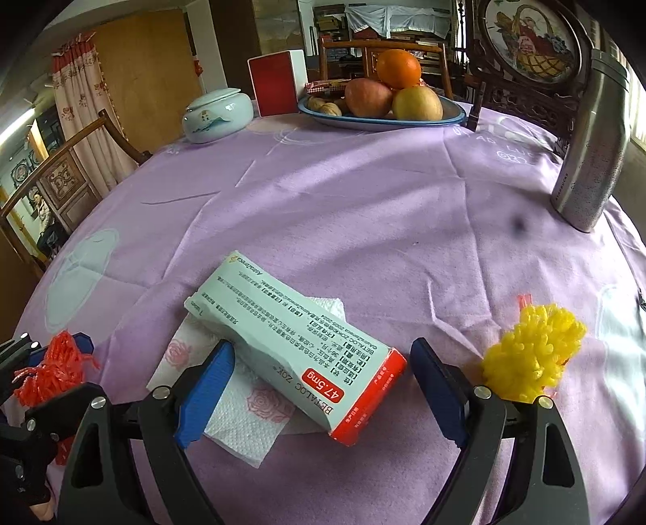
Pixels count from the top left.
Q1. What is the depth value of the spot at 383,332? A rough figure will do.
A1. 12cm.

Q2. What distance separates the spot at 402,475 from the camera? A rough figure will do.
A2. 7cm.

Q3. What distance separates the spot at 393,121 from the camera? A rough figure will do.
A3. 26cm.

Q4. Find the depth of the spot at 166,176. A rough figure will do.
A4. 28cm.

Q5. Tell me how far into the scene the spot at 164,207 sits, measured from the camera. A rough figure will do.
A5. 22cm.

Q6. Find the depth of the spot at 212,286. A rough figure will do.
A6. 12cm.

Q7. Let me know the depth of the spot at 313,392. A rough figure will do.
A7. 9cm.

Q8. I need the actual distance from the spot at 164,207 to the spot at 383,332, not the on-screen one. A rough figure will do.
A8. 25cm.

